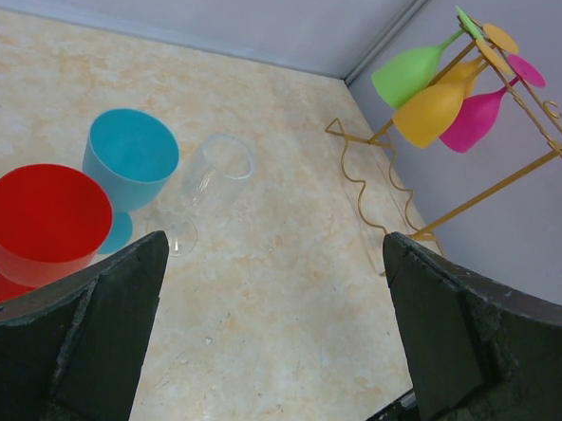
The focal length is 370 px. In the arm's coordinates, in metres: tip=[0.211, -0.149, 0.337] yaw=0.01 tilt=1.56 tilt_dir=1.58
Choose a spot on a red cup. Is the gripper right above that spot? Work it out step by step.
Red cup: pixel (46, 211)
Where the gripper would land: (115, 391)
Offset right in the image ≈ -0.109 m
Offset up in the image ≈ 0.101 m
Image right, in the arm's axes = (cos(yaw), sin(yaw)) = (cos(0.01), sin(0.01)) = (1.000, 0.010)
Image up, in the arm's axes = (-sin(yaw), cos(yaw)) = (-0.010, 1.000)
Move = offset right · image right + offset up · image up = -0.109 · (1.000, 0.010) + 0.101 · (-0.010, 1.000) = (-0.110, 0.100) m
Target = tip + move = (0.211, -0.149) + (-0.110, 0.100) = (0.101, -0.049) m
Length of the move = √((-0.110)² + 0.100²) = 0.149 m
Lined up (within 0.02 m)? 0.149 ≥ 0.02, so no
